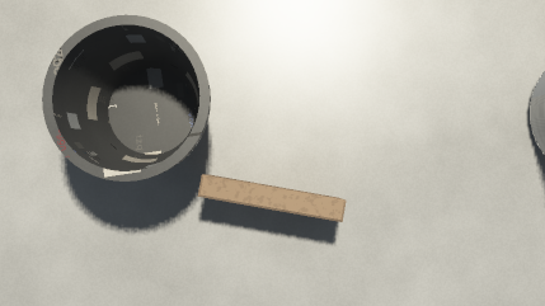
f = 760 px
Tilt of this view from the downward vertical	2 degrees
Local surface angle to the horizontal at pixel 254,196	0 degrees
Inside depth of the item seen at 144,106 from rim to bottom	5 cm
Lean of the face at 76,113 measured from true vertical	7 degrees
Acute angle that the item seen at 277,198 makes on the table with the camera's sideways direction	10 degrees
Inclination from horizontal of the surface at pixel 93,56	84 degrees
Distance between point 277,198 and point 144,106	7 cm
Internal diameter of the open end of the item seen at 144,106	5 cm
